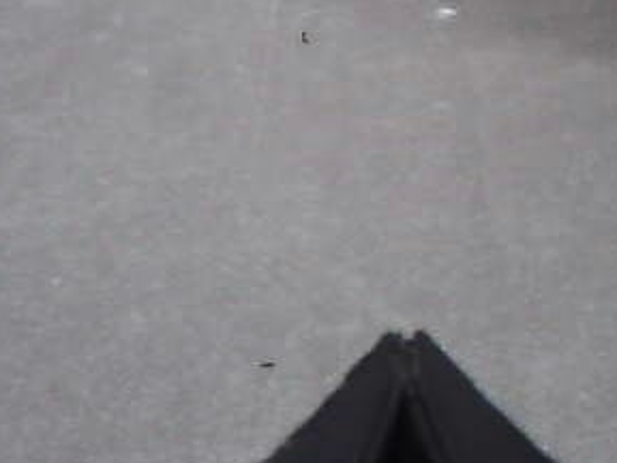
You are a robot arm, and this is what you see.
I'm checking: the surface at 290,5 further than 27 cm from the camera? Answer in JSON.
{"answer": true}
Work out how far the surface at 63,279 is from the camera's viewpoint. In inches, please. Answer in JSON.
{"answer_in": 14.6}
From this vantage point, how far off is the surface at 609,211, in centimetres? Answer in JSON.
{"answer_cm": 34.9}
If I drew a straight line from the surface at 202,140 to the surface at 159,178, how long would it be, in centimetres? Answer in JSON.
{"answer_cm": 3.3}
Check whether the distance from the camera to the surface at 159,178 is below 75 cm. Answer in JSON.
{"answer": true}
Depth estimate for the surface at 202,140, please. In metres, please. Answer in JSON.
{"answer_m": 0.440}
